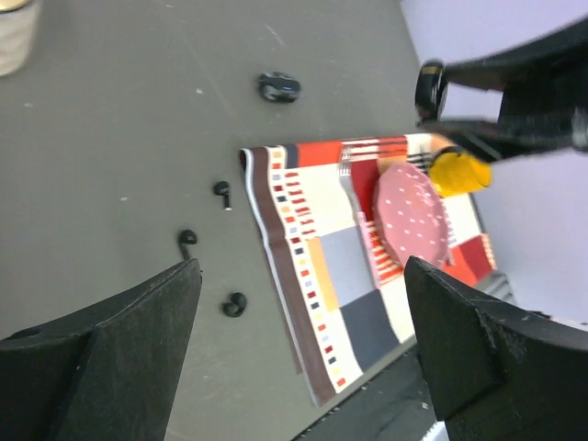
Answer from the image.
Pixel column 97, row 264 — depth?
[A] 12.0 in
[B] 18.2 in
[C] 27.6 in
Answer: A
Looking at this photo, what's the depth of pixel column 70, row 31?
[A] 13.3 in
[B] 23.0 in
Answer: A
depth from camera for pixel column 547, row 227
[A] 29.2 in
[B] 15.1 in
Answer: A
Work out how far pixel column 97, row 264 is from pixel column 444, row 16.
[A] 34.6 in
[B] 73.7 in
Answer: A
Distance of pixel column 368, row 175 from the lens?
[A] 32.7 in
[B] 22.7 in
[C] 10.9 in
[D] 15.7 in
Answer: B
Where along the depth axis is pixel column 89, row 390, counting from the camera?
[A] 2.9 in
[B] 6.3 in
Answer: A
I need to know: is pixel column 26, row 196 over 20 in from the camera?
[A] No
[B] Yes
Answer: A
